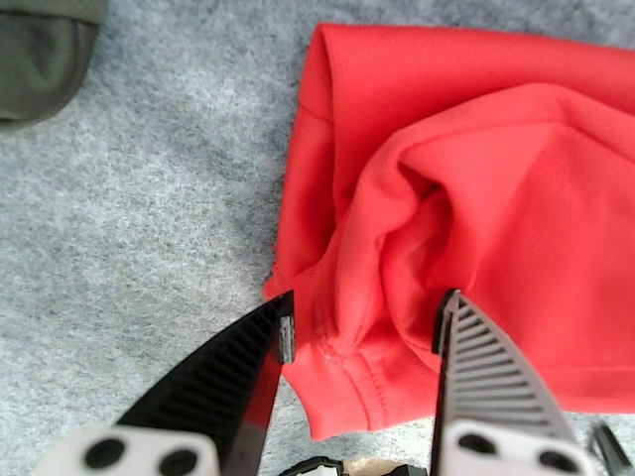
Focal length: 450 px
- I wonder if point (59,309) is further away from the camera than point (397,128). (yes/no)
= yes
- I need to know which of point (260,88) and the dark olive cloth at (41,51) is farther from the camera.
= point (260,88)
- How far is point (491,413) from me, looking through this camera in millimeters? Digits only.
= 83
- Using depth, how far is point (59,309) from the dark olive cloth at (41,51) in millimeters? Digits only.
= 108
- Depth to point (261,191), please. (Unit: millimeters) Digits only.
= 136
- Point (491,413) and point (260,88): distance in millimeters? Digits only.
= 91
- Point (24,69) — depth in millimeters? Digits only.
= 91
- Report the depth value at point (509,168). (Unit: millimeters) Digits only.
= 105
